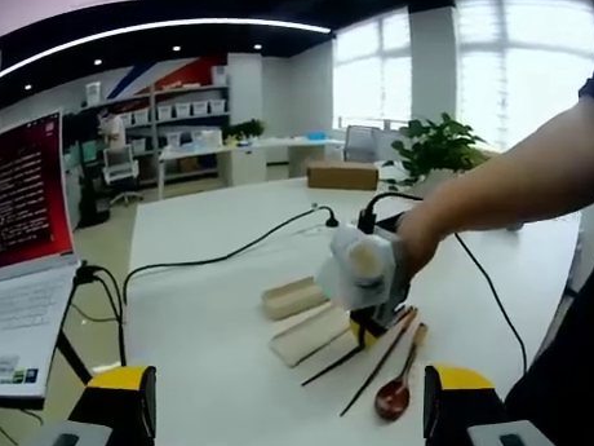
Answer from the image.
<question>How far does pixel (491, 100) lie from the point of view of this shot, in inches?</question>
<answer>81 inches</answer>
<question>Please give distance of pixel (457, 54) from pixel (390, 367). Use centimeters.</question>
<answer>325 centimeters</answer>
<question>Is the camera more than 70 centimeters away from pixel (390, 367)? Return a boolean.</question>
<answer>False</answer>
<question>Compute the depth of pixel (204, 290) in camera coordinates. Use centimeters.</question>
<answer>48 centimeters</answer>
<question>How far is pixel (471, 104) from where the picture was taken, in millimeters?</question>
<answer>2270 millimeters</answer>
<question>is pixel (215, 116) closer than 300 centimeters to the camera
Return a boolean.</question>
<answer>False</answer>
